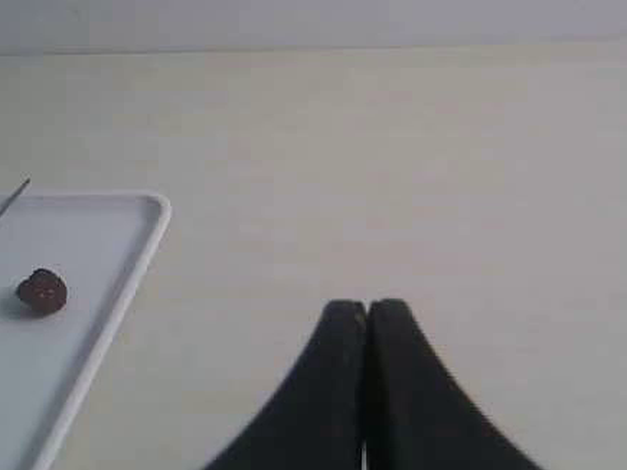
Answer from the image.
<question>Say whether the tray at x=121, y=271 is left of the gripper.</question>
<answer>yes</answer>
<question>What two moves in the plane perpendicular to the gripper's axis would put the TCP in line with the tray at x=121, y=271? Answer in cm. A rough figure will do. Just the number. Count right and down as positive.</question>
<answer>(-14, 14)</answer>
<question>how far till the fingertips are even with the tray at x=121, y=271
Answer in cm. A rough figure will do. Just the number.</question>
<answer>28</answer>
